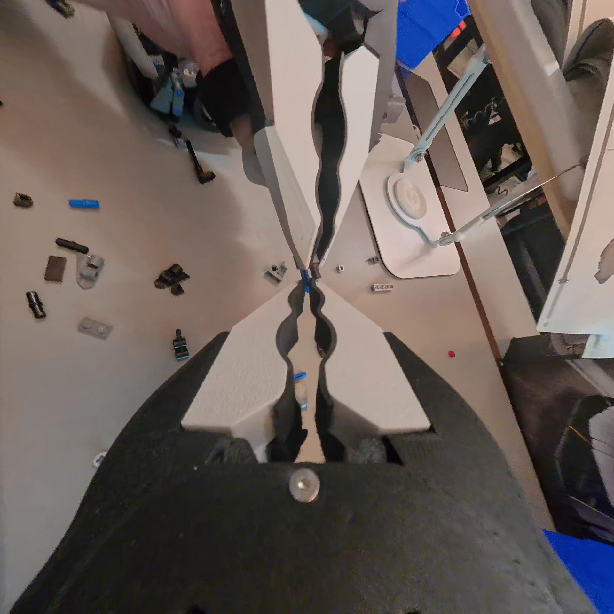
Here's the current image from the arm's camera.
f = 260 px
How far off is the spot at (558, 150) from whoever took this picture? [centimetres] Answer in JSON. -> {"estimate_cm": 19.3}
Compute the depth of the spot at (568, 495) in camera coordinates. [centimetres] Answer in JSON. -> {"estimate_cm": 32.5}
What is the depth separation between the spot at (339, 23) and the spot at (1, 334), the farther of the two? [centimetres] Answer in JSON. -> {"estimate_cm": 3.1}
